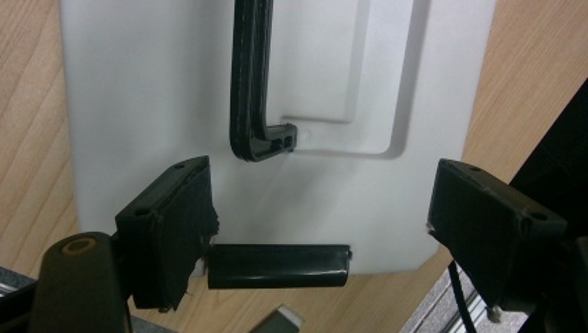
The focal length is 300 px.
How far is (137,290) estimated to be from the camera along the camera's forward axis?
69 millimetres

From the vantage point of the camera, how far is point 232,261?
14.2 centimetres

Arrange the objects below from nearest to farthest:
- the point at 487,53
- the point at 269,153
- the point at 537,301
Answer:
the point at 537,301 → the point at 269,153 → the point at 487,53

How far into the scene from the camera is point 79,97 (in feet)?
0.383

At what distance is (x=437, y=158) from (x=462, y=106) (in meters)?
0.027

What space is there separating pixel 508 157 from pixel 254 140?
164mm

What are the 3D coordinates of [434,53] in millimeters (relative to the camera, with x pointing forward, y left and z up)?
(135, -63, 51)

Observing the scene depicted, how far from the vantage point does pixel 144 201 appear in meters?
0.071

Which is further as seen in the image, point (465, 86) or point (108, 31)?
point (465, 86)

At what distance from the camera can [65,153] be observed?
0.469 feet

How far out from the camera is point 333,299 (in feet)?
0.593

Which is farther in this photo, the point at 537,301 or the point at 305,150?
the point at 305,150

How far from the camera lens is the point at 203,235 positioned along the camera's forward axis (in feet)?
0.308

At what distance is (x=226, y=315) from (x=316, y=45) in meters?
0.151

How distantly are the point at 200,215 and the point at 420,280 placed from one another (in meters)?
0.157

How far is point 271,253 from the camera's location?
0.144 m

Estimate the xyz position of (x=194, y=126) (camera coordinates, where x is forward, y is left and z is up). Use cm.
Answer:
(12.7, 4.2, 1.7)

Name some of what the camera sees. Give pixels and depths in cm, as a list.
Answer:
- black handle (253, 83): 8.7 cm
- grey lid (172, 89): 12.2 cm
- black latch (278, 265): 14.5 cm
